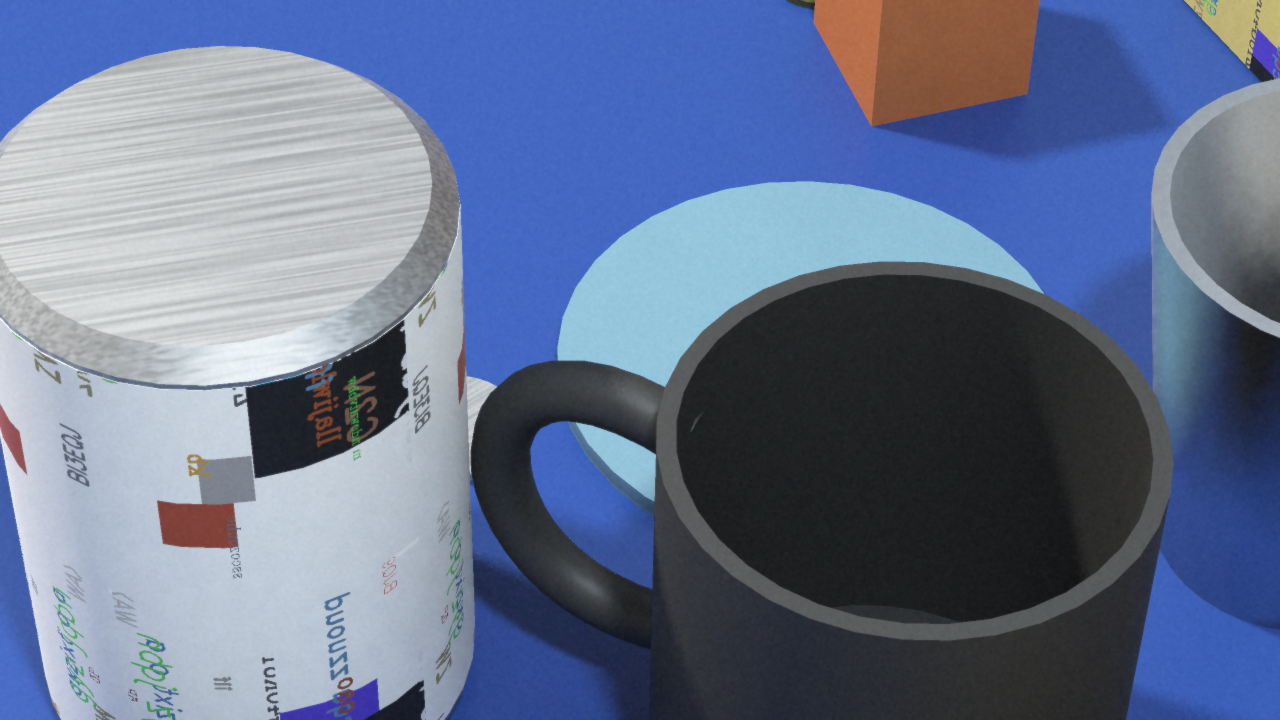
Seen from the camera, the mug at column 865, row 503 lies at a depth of 21.5 inches.
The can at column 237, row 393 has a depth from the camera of 18.2 inches.
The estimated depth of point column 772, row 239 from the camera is 24.8 inches.
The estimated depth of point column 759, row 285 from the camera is 24.5 inches.
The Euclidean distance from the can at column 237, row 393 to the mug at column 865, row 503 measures 5.1 inches.
